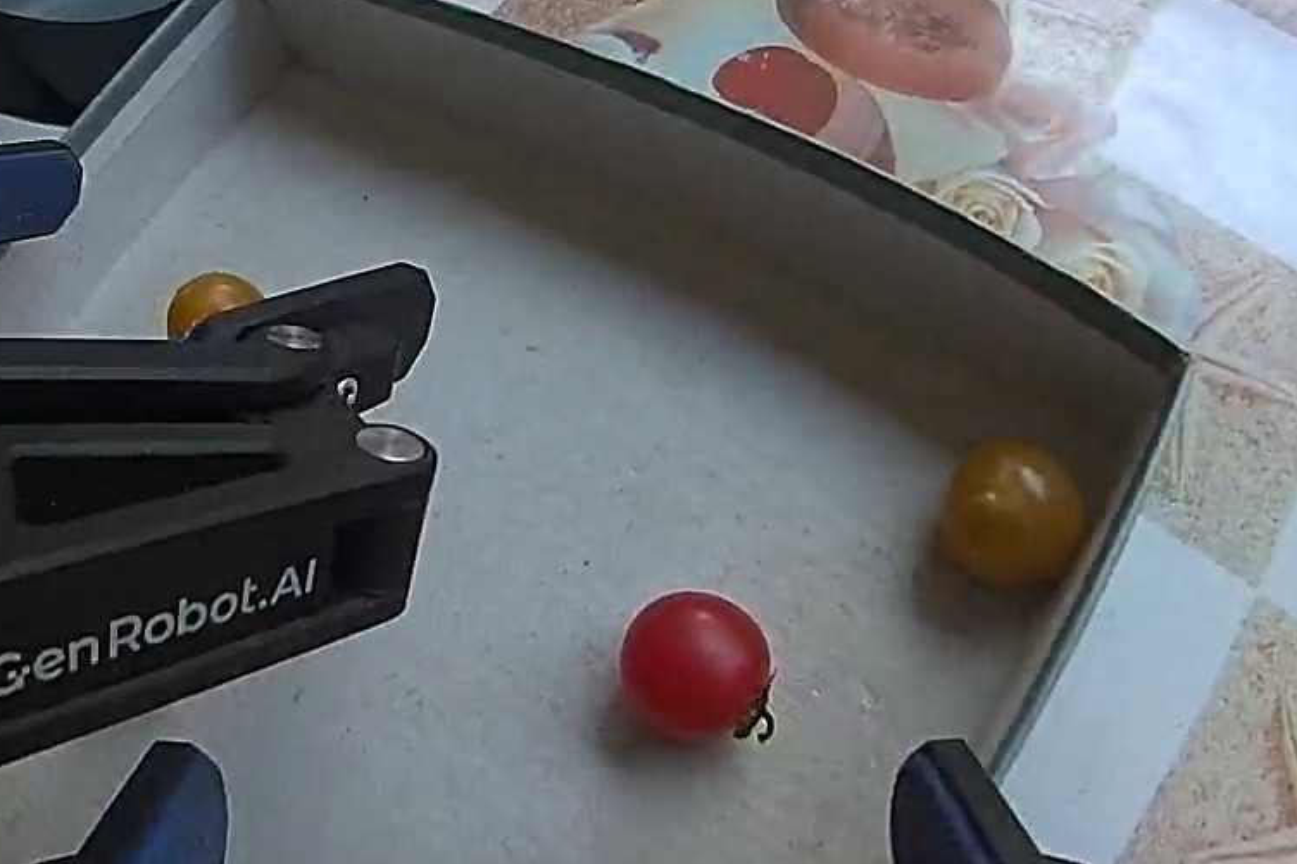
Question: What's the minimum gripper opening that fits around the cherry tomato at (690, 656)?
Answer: Around 2.2 centimeters, I'd say.

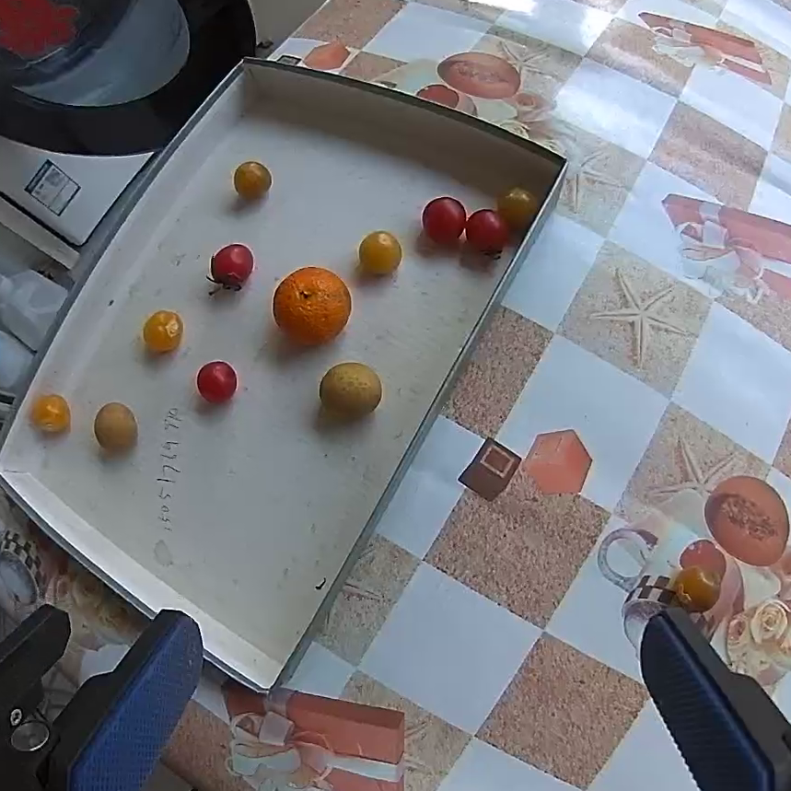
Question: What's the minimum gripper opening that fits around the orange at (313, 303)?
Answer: Around 3.6 centimeters, I'd say.

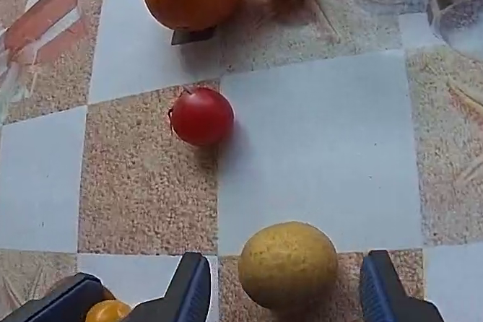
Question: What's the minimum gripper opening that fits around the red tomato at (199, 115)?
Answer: Around 2.1 centimeters, I'd say.

